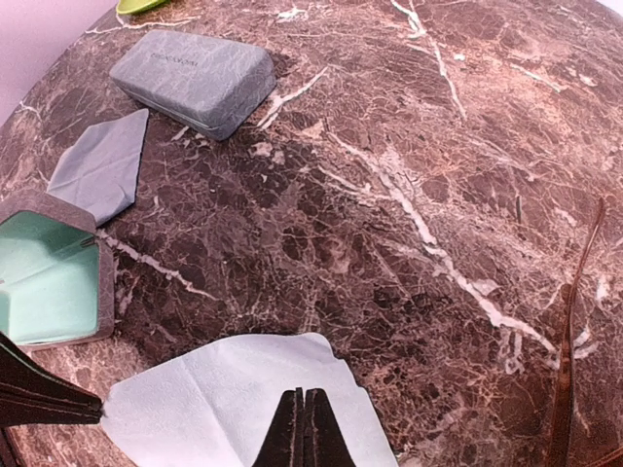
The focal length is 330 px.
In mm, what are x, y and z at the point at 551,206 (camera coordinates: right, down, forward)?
(141, -16, 153)

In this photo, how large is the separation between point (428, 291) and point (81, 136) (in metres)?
0.314

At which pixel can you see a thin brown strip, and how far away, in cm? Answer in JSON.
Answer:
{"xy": [566, 360], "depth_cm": 12.4}

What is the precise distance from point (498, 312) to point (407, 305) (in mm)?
48

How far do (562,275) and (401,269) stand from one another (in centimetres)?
9.1

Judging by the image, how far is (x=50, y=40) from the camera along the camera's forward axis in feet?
1.280

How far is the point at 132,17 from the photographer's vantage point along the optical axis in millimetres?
366

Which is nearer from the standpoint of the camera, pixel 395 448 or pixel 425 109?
pixel 395 448

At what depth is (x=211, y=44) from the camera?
218mm

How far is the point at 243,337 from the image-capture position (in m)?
0.165

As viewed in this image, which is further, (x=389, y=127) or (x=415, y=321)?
(x=389, y=127)

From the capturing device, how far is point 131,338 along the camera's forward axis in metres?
0.185

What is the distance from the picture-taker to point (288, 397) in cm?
8.5

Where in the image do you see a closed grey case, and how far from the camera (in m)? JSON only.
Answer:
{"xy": [196, 80], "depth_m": 0.205}

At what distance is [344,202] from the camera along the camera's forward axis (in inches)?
7.25

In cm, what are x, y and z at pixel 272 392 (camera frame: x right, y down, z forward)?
(-1.5, 7.8, 15.1)

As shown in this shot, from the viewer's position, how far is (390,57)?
217mm

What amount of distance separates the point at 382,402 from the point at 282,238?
0.331ft

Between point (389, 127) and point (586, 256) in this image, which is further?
point (389, 127)
